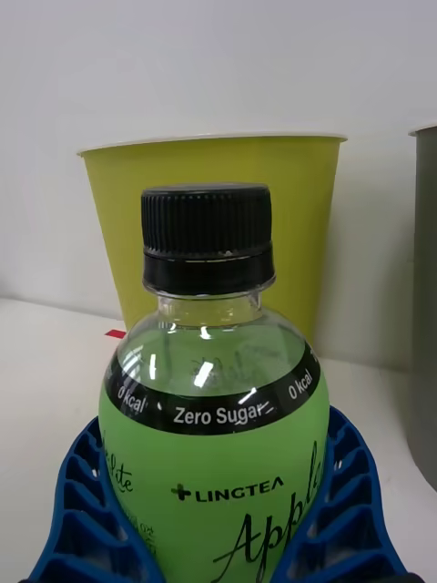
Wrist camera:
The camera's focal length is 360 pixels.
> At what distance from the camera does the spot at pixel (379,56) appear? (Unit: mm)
293 mm.
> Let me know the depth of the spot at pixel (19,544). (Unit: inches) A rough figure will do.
9 in.
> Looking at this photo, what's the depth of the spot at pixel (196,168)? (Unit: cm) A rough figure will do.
20 cm.
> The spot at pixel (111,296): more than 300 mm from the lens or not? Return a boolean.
True
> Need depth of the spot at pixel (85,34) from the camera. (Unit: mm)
397 mm.
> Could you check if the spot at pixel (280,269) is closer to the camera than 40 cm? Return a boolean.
True
